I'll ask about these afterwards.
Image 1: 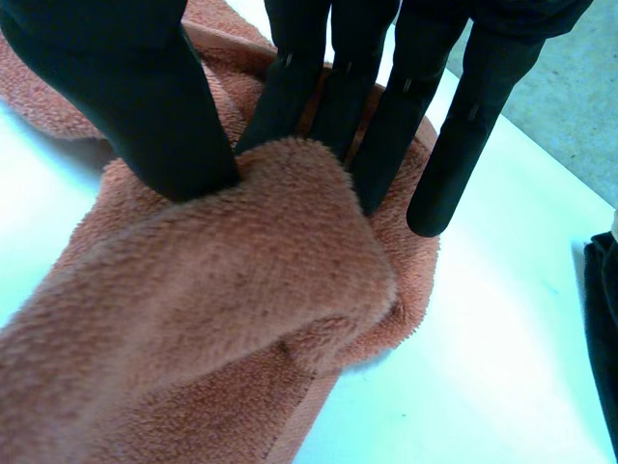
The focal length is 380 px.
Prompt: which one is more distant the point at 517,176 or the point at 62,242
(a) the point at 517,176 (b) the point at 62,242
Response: a

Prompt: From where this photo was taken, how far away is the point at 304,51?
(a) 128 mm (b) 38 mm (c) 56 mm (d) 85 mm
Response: a

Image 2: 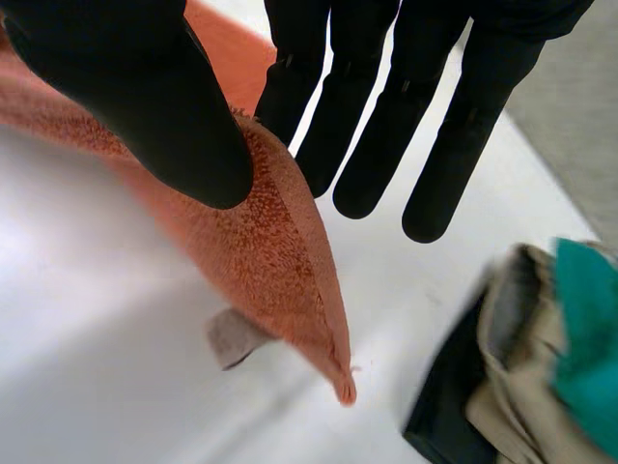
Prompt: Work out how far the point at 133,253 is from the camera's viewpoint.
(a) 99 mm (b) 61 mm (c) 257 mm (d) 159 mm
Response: c

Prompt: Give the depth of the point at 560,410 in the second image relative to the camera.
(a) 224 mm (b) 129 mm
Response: a

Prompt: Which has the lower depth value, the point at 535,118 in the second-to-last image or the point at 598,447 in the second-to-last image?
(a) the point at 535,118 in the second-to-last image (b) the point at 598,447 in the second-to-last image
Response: b

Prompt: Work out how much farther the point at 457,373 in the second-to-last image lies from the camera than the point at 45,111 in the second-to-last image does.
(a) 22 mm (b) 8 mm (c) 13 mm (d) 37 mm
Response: d

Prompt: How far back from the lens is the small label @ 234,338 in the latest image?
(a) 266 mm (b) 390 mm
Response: a

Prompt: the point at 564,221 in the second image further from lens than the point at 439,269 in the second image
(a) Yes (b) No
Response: a

